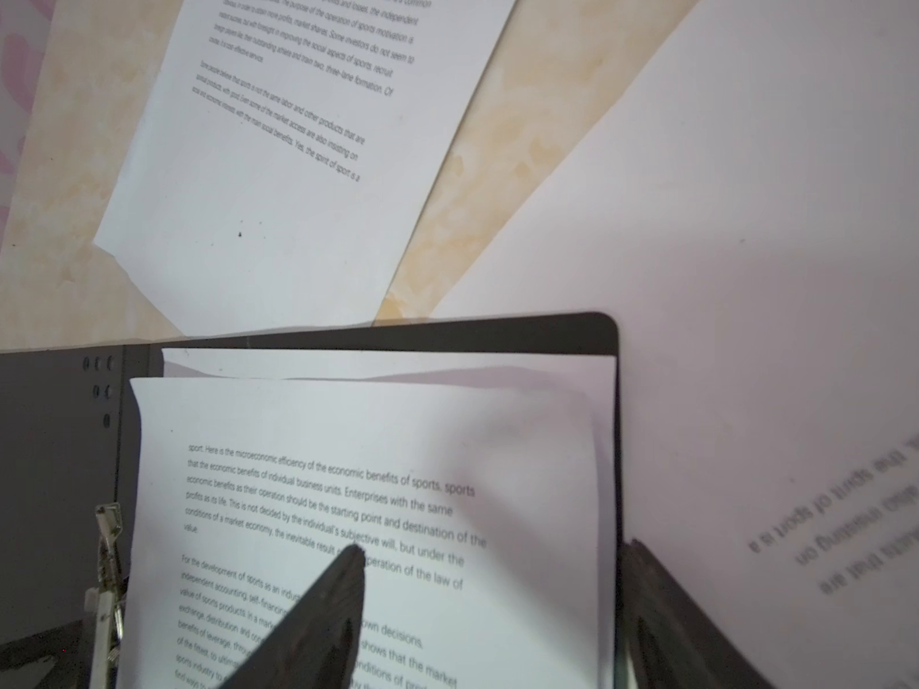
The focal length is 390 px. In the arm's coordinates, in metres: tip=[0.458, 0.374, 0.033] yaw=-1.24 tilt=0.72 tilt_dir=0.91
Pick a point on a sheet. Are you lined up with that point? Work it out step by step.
Sheet: pixel (794, 211)
Where the gripper would land if lowered straight down: (513, 541)
Offset right in the picture ≈ 0.071 m
Offset up in the picture ≈ 0.078 m
Picture right, in the arm's axes = (cos(yaw), sin(yaw)) = (cos(-1.24), sin(-1.24)) = (0.325, -0.946)
Picture up, in the arm's axes = (-sin(yaw), cos(yaw)) = (0.946, 0.325)
Move = offset right × picture right + offset up × picture up = 0.071 × (0.325, -0.946) + 0.078 × (0.946, 0.325) = (0.097, -0.042) m
New position = tip + move = (0.458, 0.374) + (0.097, -0.042) = (0.555, 0.332) m
Length of the move = √(0.097² + (-0.042)²) = 0.106 m
Lined up (within 0.02 m)? 0.106 ≥ 0.02, so no
